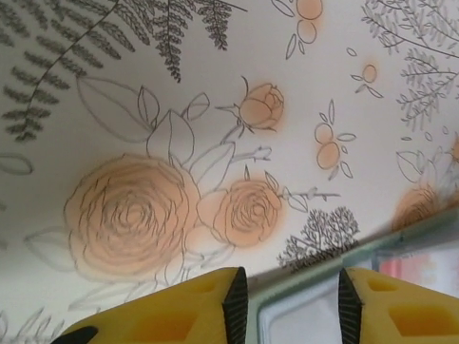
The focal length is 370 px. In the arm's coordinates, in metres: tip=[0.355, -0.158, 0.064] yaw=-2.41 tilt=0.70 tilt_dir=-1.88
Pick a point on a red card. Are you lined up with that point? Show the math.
Red card: pixel (435, 267)
Where the gripper would land if it went straight down: (213, 233)
Error right in the picture ≈ 0.107 m
Error up in the picture ≈ -0.035 m
Picture right, in the arm's axes = (cos(yaw), sin(yaw)) = (cos(-2.41), sin(-2.41)) = (-0.744, -0.668)
Picture up, in the arm's axes = (-sin(yaw), cos(yaw)) = (0.668, -0.744)
Move = error right × picture right + error up × picture up = 0.107 × (-0.744, -0.668) + (-0.035) × (0.668, -0.744) = (-0.103, -0.045) m
Goal = tip + move = (0.355, -0.158) + (-0.103, -0.045) = (0.252, -0.203) m
Distance to move = √((-0.103)² + (-0.045)²) = 0.112 m
Lined up (within 0.02 m)? 0.112 ≥ 0.02, so no
